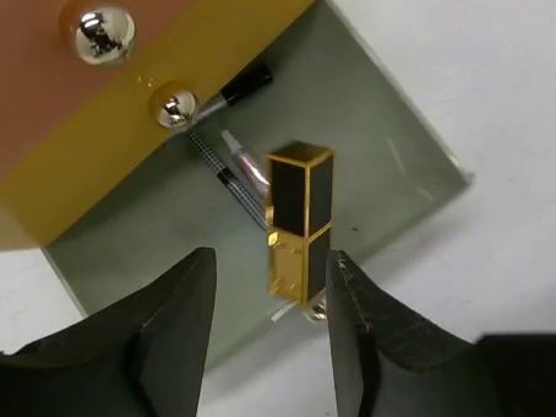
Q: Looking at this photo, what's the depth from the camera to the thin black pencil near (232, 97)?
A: 0.327 m
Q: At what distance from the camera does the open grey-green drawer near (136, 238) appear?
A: 0.318 m
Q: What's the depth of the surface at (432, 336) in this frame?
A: 0.080 m
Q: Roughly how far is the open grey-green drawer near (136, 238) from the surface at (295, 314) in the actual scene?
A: 0.123 m
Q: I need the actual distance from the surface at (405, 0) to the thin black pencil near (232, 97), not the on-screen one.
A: 0.154 m
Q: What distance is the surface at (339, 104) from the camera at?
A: 0.300 m
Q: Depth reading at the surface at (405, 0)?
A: 0.358 m
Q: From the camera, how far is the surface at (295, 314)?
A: 0.345 m
